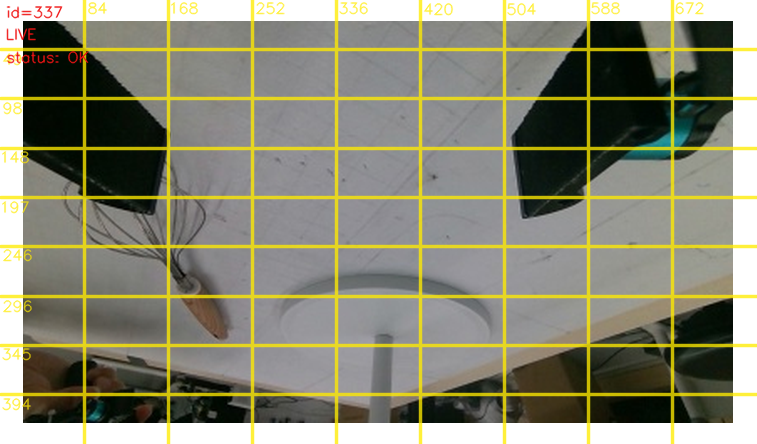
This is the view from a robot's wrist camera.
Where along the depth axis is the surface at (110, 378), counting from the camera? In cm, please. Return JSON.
{"answer_cm": 37.7}
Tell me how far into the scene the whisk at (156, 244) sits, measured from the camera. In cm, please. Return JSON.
{"answer_cm": 27.8}
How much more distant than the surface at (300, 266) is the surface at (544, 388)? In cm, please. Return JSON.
{"answer_cm": 160.2}
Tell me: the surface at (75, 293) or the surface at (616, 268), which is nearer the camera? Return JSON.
{"answer": "surface at (616, 268)"}
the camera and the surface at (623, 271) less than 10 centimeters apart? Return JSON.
{"answer": false}
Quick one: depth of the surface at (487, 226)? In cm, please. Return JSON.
{"answer_cm": 24.2}
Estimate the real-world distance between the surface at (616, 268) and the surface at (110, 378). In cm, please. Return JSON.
{"answer_cm": 48.9}
